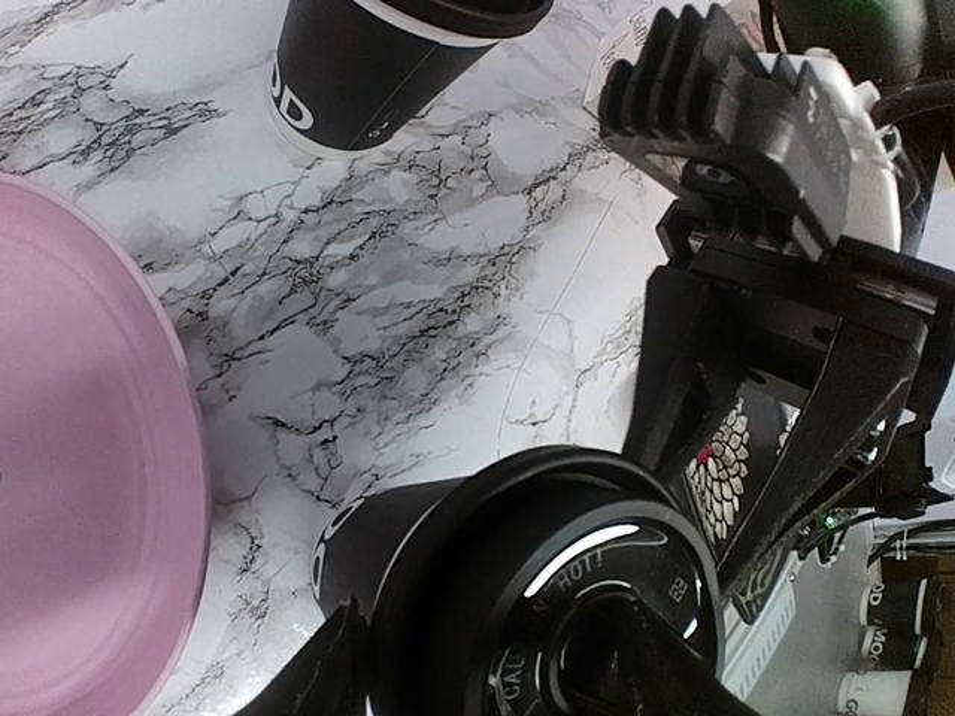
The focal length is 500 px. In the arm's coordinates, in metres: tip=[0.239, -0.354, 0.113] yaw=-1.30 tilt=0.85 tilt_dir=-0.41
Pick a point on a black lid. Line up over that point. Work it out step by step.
Black lid: pixel (475, 18)
Spot straight below the gripper: (491, 630)
Error right in the picture ≈ -0.003 m
Error up in the picture ≈ 0.154 m
Picture right, in the arm's axes = (cos(yaw), sin(yaw)) = (cos(-1.30), sin(-1.30)) = (0.267, -0.964)
Picture up, in the arm's axes = (-sin(yaw), cos(yaw)) = (0.964, 0.267)
Move = error right · picture right + error up · picture up = -0.003 · (0.267, -0.964) + 0.154 · (0.964, 0.267) = (0.148, 0.044) m
New position = tip + move = (0.239, -0.354) + (0.148, 0.044) = (0.387, -0.310) m
Length of the move = √(0.148² + 0.044²) = 0.154 m
Lined up before the move (within 0.02 m)? 0.154 ≥ 0.02, so no
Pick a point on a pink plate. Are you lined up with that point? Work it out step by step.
Pink plate: pixel (105, 485)
Spot straight below the gripper: (491, 630)
Error right in the picture ≈ -0.085 m
Error up in the picture ≈ 0.023 m
Picture right, in the arm's axes = (cos(yaw), sin(yaw)) = (cos(-1.30), sin(-1.30)) = (0.267, -0.964)
Picture up, in the arm's axes = (-sin(yaw), cos(yaw)) = (0.964, 0.267)
Move = error right · picture right + error up · picture up = -0.085 · (0.267, -0.964) + 0.023 · (0.964, 0.267) = (-0.001, 0.088) m
New position = tip + move = (0.239, -0.354) + (-0.001, 0.088) = (0.238, -0.266) m
Length of the move = √((-0.001)² + 0.088²) = 0.088 m
Lined up (within 0.02 m)? 0.088 ≥ 0.02, so no
